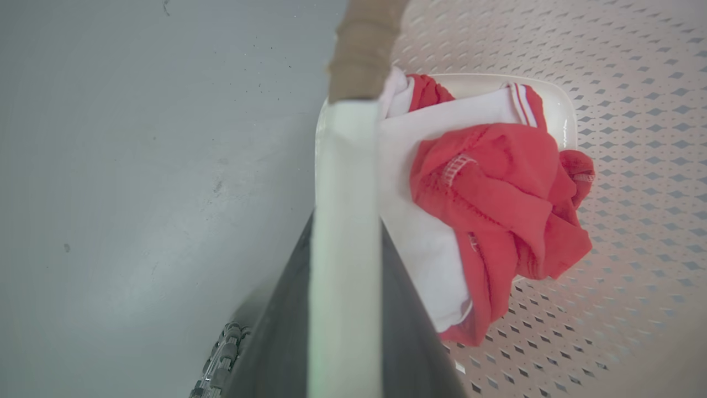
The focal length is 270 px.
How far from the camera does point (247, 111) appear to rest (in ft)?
1.363

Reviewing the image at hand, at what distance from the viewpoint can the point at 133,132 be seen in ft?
1.297

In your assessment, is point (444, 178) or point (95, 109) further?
point (95, 109)

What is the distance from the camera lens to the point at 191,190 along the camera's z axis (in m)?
0.409

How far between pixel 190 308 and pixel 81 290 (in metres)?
0.162

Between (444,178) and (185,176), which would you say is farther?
(185,176)

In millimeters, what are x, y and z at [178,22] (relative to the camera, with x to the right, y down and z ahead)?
(-262, -255, 397)

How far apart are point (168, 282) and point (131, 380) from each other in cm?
18.2

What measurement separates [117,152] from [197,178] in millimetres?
123

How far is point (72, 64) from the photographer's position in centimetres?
37.5

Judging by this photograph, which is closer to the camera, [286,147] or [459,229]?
[459,229]

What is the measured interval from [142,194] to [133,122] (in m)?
0.108

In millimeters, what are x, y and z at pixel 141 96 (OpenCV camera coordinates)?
(-316, -142, 394)

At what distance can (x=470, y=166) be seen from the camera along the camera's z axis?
0.499ft

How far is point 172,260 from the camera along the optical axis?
1.354 feet

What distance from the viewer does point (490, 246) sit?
16.3cm

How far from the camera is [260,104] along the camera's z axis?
41.8cm

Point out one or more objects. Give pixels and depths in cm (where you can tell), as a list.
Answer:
- perforated basket wall (608,83)
- garment (497,194): 15.1 cm
